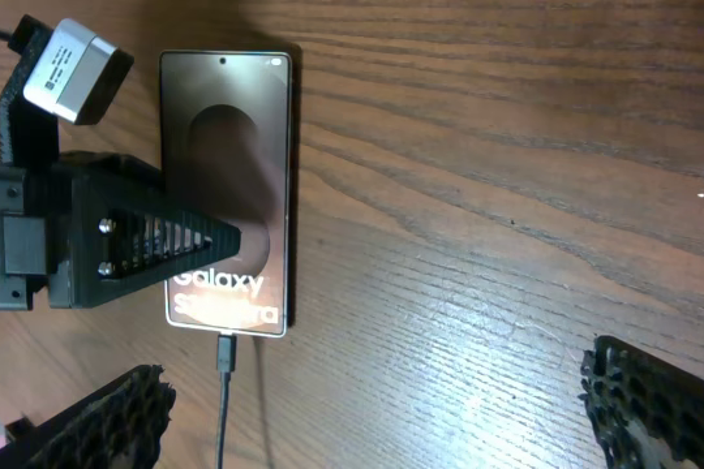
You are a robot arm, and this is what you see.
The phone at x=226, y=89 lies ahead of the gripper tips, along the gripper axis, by 0.18 m.
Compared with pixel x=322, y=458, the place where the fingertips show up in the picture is higher.
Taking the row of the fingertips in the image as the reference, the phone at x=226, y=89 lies above it.
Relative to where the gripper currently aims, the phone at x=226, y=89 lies 0.08 m to the left and 0.05 m up.
